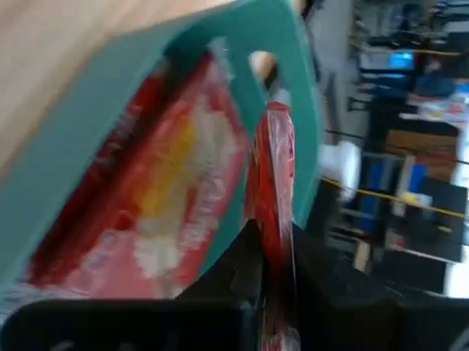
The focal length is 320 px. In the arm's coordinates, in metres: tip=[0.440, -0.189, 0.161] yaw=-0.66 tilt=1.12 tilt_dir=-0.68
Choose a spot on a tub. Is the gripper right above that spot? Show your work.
Tub: at (79, 127)
Spot straight below the gripper: (21, 167)
Offset right in the image ≈ 0.009 m
Offset up in the image ≈ 0.024 m
Image right, in the arm's axes = (cos(yaw), sin(yaw)) = (cos(-0.66), sin(-0.66)) = (0.790, -0.613)
Image up, in the arm's axes = (-sin(yaw), cos(yaw)) = (0.613, 0.790)
Move = offset right × image right + offset up × image up = 0.009 × (0.790, -0.613) + 0.024 × (0.613, 0.790) = (0.022, 0.013) m
New position = tip + move = (0.440, -0.189) + (0.022, 0.013) = (0.462, -0.176) m
Length of the move = √(0.022² + 0.013²) = 0.026 m
Lined up (within 0.02 m)? 0.026 ≥ 0.02, so no
